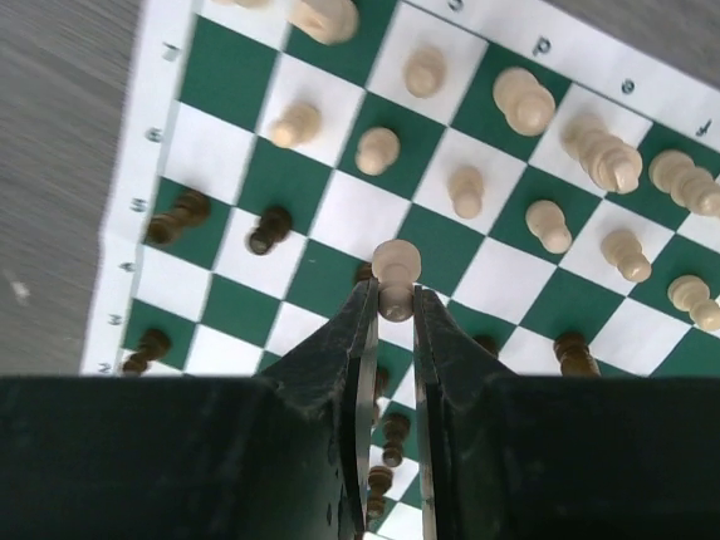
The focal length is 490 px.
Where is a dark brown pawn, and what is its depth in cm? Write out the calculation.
Location: (189, 212)
Opposite edges: (148, 240), (206, 197)
Apparent span = sqrt((206 - 148)^2 + (240 - 197)^2) = 72 px
Real span ≈ 3.2 cm
Distance = focal length * real span / apparent span = 490 * 3.2 / 72 = 21.8 cm
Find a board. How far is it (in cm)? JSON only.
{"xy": [219, 69], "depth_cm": 20.2}
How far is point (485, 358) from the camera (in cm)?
9.0
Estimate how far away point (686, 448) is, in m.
0.032
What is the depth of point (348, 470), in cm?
7.4
